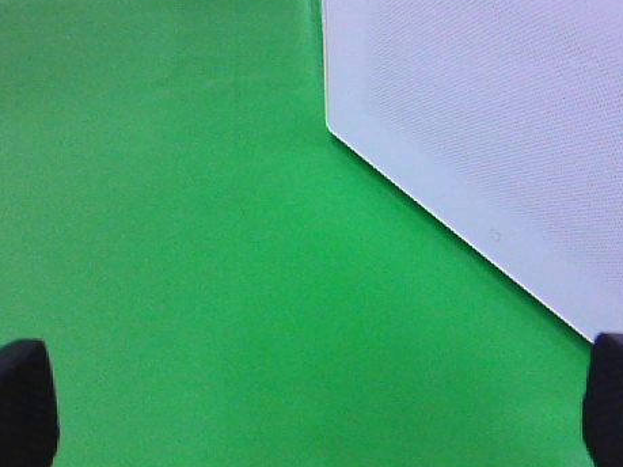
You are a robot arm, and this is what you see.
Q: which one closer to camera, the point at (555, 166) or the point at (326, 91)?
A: point at (555, 166)
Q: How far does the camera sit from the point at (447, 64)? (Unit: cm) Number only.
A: 38.4
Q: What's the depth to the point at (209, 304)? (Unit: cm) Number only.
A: 44.9
